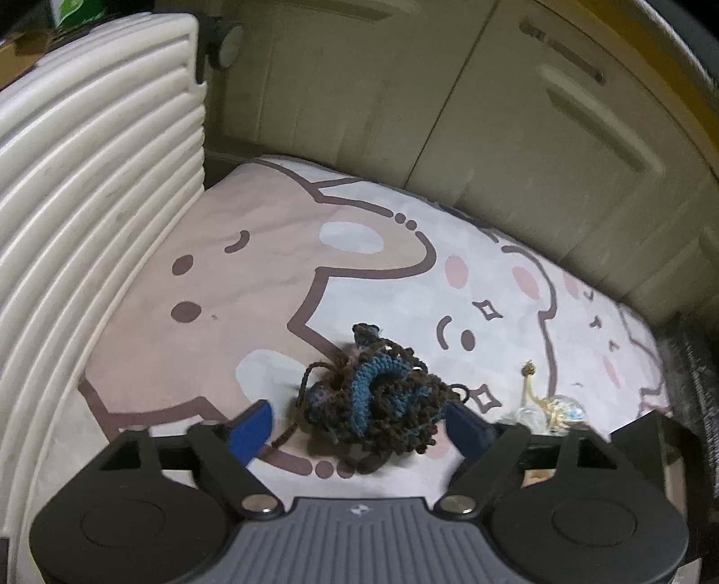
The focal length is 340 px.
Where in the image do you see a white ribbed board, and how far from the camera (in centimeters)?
(90, 202), 15.4 centimeters

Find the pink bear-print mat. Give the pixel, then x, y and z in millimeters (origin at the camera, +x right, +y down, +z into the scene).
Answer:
(224, 279), at (-110, -39, 258)

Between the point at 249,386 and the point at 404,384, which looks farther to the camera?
the point at 249,386

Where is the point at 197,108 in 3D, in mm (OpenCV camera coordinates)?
(-143, -195, 227)

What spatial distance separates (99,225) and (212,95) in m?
0.26

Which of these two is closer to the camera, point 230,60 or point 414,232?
point 230,60

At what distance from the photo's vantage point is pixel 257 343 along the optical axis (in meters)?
0.23

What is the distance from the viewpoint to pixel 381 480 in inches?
8.08

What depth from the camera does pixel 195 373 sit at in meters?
0.21

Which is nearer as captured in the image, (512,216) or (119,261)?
(119,261)

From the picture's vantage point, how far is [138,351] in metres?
0.21

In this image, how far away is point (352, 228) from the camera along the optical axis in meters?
0.33

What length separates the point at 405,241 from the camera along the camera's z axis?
0.34 metres

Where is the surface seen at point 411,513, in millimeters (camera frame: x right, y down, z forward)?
(11, 38, 59)

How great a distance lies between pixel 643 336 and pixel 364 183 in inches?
20.86

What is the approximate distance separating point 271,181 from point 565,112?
13.37 inches

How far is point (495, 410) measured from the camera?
26.0 centimetres

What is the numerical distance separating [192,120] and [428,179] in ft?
0.92

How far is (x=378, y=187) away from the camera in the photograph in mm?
372
